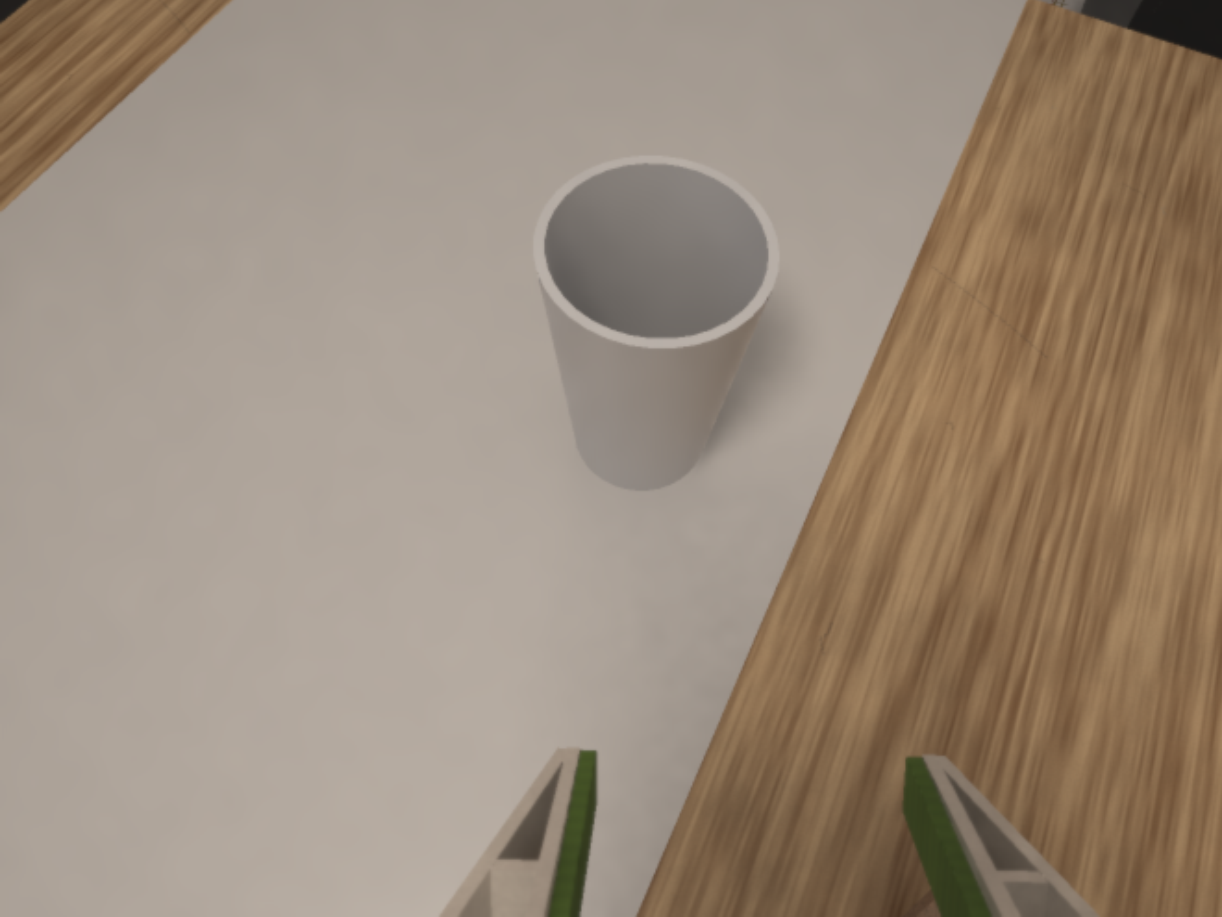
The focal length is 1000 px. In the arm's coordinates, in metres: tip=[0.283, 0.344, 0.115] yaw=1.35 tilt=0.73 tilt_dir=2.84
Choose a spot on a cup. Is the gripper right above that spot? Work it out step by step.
Cup: at (650, 282)
Going straight down, the gripper lands at: (664, 896)
Gap right in the image ≈ -0.012 m
Gap up in the image ≈ 0.175 m
Image right, in the arm's axes = (cos(yaw), sin(yaw)) = (cos(1.35), sin(1.35)) = (0.219, 0.976)
Image up, in the arm's axes = (-sin(yaw), cos(yaw)) = (-0.976, 0.219)
Move = gap right * image right + gap up * image up = -0.012 * (0.219, 0.976) + 0.175 * (-0.976, 0.219) = (-0.173, 0.027) m
New position = tip + move = (0.283, 0.344) + (-0.173, 0.027) = (0.110, 0.371) m
Length of the move = sqrt((-0.173)^2 + 0.027^2) = 0.175 m
Lined up (within 0.02 m)? 0.175 >= 0.02, so no
